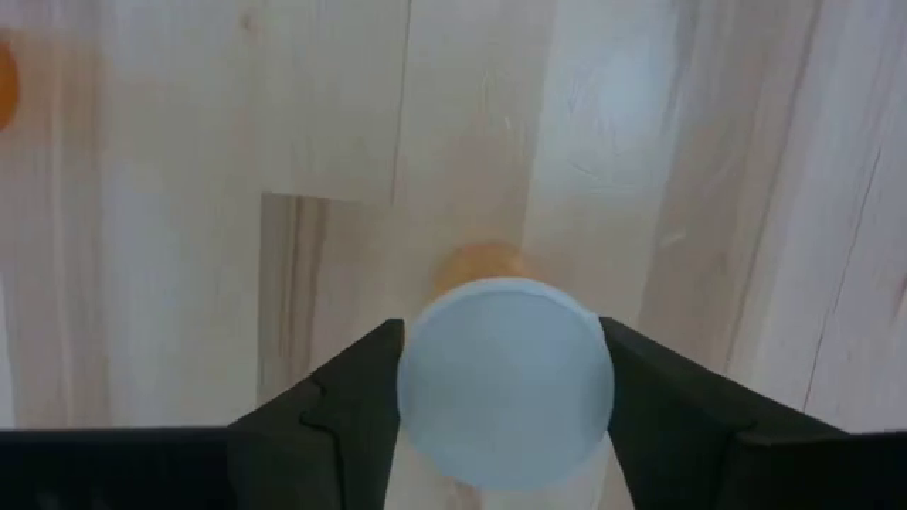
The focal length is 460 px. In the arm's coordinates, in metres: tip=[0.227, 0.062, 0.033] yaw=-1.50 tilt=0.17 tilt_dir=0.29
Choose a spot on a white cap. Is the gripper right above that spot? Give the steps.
White cap: at (505, 376)
Going straight down, the gripper lands at: (499, 335)
Offset right in the picture ≈ 0.001 m
Offset up in the picture ≈ -0.004 m
Picture right, in the arm's axes = (cos(yaw), sin(yaw)) = (cos(-1.50), sin(-1.50)) = (0.071, -0.997)
Picture up, in the arm's axes = (-sin(yaw), cos(yaw)) = (0.997, 0.071)
Move = offset right × picture right + offset up × picture up = 0.001 × (0.071, -0.997) + (-0.004) × (0.997, 0.071) = (-0.004, -0.001) m
New position = tip + move = (0.227, 0.062) + (-0.004, -0.001) = (0.223, 0.061) m
Length of the move = √((-0.004)² + (-0.001)²) = 0.004 m
Lined up (within 0.02 m)? 0.004 < 0.02, so yes
